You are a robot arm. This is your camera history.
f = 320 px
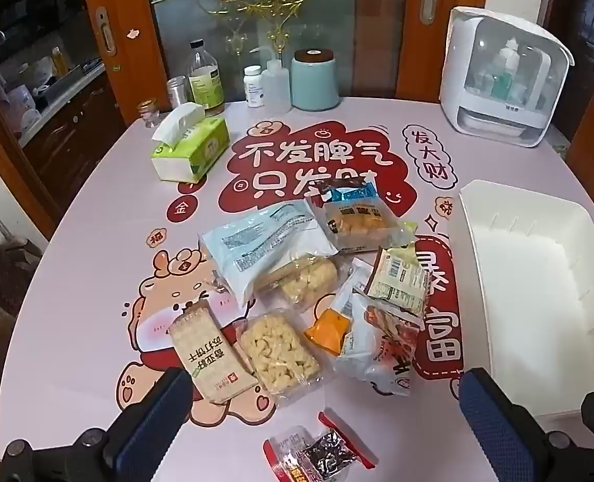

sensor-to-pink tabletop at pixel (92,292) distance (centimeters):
42
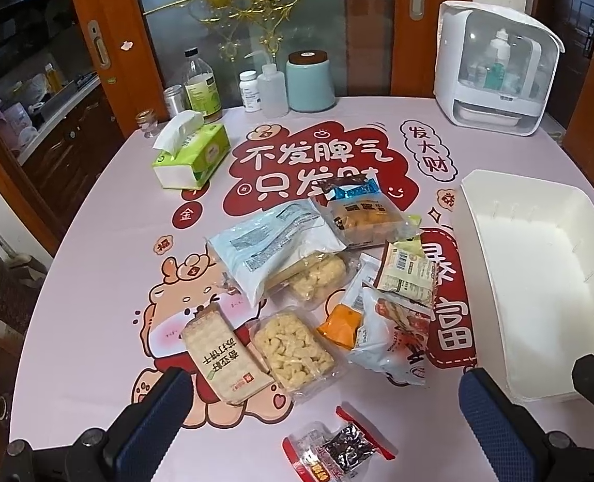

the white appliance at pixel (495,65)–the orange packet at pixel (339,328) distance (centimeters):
64
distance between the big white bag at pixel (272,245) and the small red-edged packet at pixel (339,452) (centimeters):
23
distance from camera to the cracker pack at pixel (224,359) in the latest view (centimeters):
33
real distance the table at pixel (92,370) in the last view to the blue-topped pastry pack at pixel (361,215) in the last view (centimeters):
43
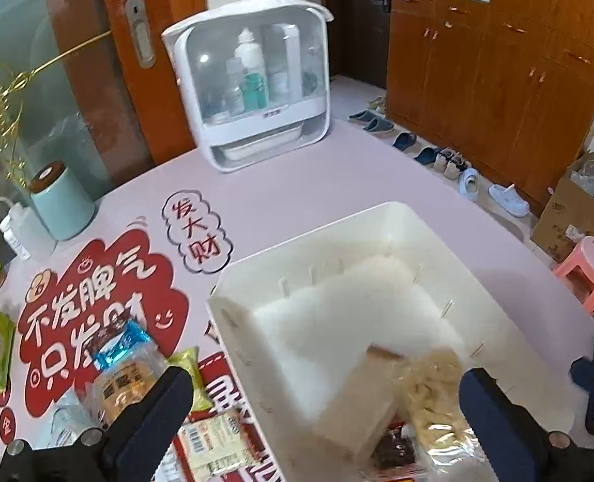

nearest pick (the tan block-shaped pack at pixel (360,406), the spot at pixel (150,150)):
tan block-shaped pack at pixel (360,406)
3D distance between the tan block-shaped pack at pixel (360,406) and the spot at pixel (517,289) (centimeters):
28
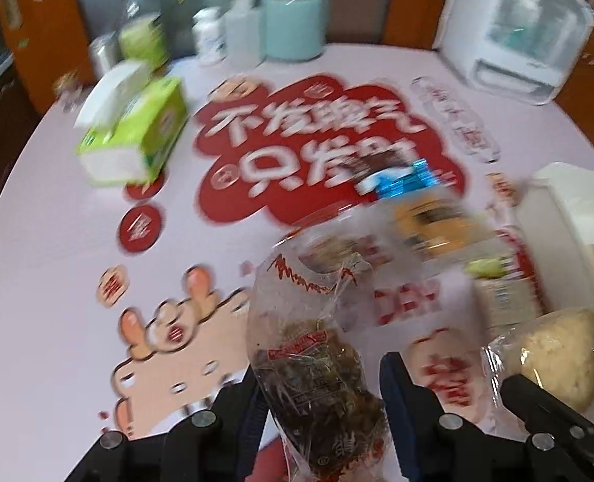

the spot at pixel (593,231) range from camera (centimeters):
32
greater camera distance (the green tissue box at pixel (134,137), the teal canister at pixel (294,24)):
teal canister
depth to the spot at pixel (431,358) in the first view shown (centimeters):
32
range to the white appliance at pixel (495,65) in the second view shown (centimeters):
52
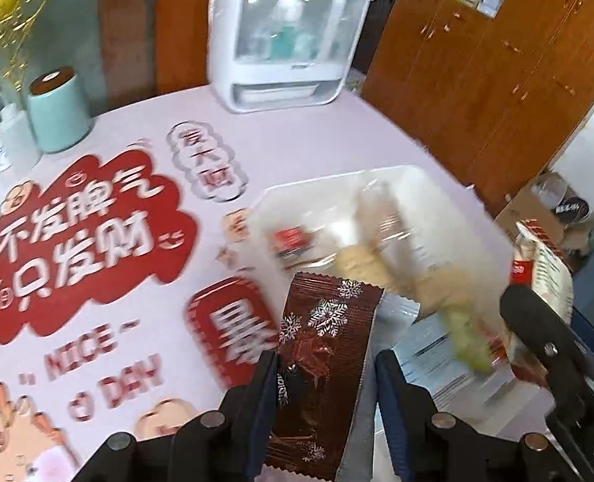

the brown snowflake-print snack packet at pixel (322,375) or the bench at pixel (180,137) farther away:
bench
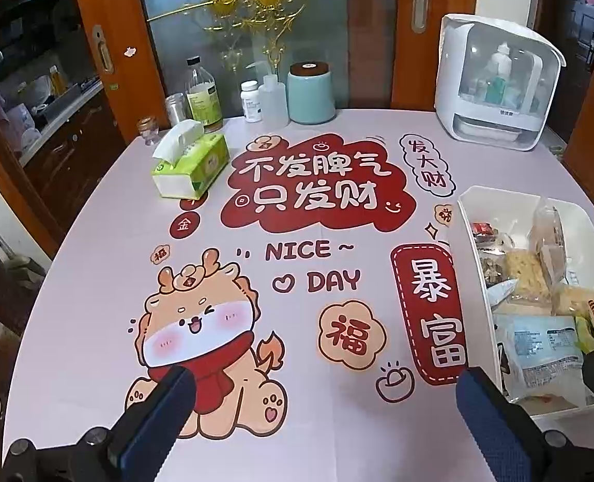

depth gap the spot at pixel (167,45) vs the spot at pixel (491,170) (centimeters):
9
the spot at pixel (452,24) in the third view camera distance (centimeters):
135
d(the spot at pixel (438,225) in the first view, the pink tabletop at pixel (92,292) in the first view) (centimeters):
54
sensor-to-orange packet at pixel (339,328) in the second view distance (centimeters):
34
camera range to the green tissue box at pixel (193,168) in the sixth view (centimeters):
52
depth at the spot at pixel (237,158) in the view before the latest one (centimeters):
48
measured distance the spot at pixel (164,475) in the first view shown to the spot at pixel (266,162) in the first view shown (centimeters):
52
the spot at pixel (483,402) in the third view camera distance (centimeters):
8
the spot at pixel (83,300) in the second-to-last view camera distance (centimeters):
30
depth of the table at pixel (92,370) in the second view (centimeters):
35
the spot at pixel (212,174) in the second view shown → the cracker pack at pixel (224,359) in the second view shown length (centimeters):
37
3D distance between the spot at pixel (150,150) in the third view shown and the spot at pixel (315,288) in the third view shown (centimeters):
52
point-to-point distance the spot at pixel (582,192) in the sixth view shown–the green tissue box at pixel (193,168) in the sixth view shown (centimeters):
83
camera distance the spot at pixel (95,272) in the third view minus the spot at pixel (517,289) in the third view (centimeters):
9
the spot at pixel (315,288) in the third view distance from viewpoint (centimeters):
39
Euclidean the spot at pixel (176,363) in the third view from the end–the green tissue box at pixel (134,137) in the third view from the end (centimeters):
23
